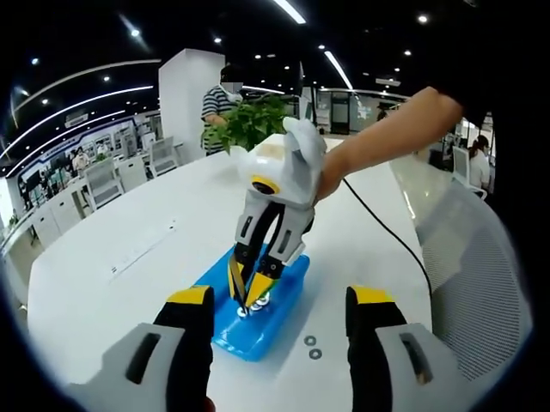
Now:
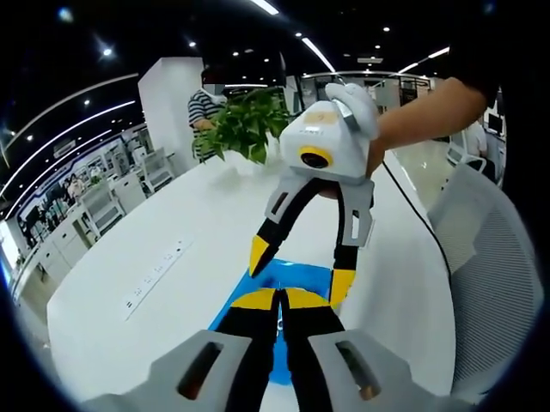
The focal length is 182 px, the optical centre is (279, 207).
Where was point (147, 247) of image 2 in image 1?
[141, 222]
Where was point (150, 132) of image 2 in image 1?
[162, 120]
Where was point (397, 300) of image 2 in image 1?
hidden
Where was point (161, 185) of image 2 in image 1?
[164, 172]
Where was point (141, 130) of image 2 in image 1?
[154, 117]
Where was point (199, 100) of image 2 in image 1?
[215, 96]
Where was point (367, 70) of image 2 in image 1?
[384, 92]
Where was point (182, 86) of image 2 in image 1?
[201, 79]
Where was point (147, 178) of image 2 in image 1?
[152, 163]
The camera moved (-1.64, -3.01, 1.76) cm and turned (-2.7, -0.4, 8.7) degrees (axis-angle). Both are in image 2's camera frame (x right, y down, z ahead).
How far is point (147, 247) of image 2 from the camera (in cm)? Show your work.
Same point in image 1: (141, 222)
Lens distortion: too large to triangulate
Depth by eye: about 43.4 cm
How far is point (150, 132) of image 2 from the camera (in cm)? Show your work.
Same point in image 1: (162, 120)
Lens distortion: too large to triangulate
Depth by eye: about 266.3 cm
